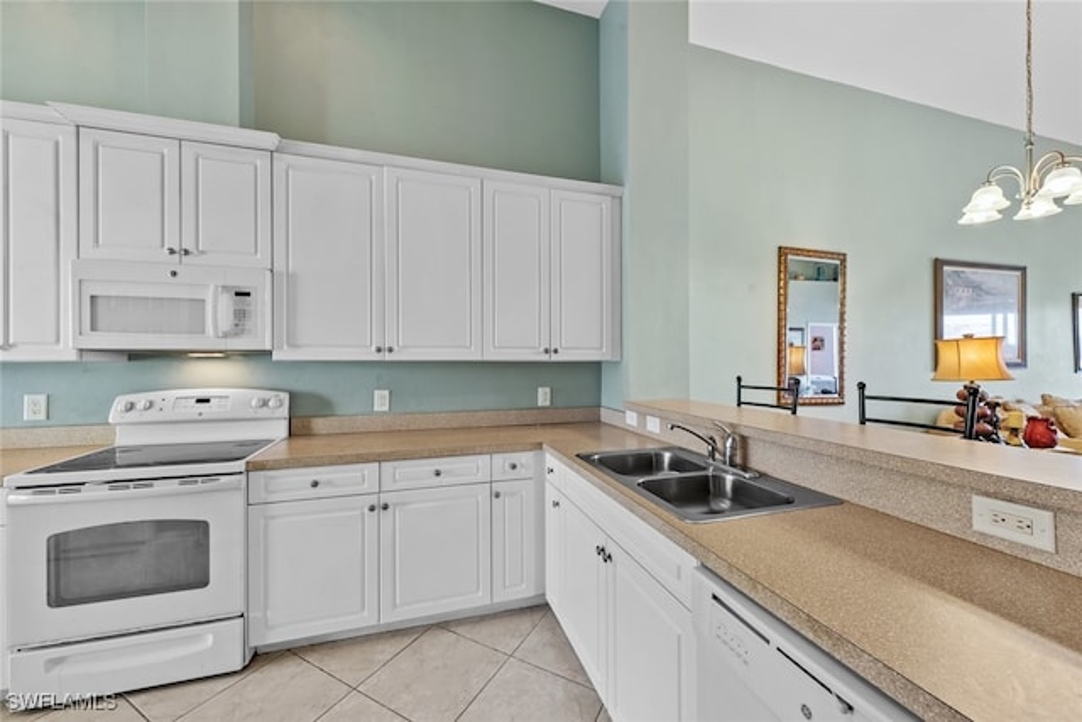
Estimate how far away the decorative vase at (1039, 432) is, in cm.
219.0
